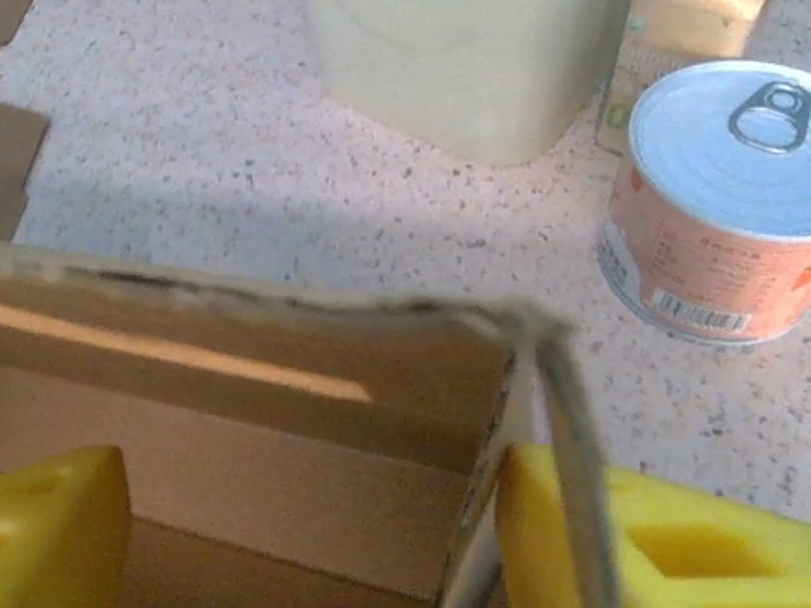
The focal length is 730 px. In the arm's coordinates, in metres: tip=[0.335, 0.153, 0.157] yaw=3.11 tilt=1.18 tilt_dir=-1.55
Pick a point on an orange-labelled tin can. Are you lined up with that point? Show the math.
Orange-labelled tin can: pixel (744, 209)
Where the gripper would land if lowered vertically: below the picture
Gap right in the picture ≈ 0.118 m
Gap up in the picture ≈ 0.104 m
Picture right, in the arm's axes = (cos(yaw), sin(yaw)) = (cos(3.11), sin(3.11)) = (-1.000, 0.032)
Picture up, in the arm's axes = (-sin(yaw), cos(yaw)) = (-0.032, -1.000)
Move = gap right × picture right + gap up × picture up = 0.118 × (-1.000, 0.032) + 0.104 × (-0.032, -1.000) = (-0.121, -0.100) m
Target = tip + move = (0.335, 0.153) + (-0.121, -0.100) = (0.214, 0.053) m
Length of the move = √((-0.121)² + (-0.100)²) = 0.157 m
Lined up (within 0.02 m)? 0.157 ≥ 0.02, so no
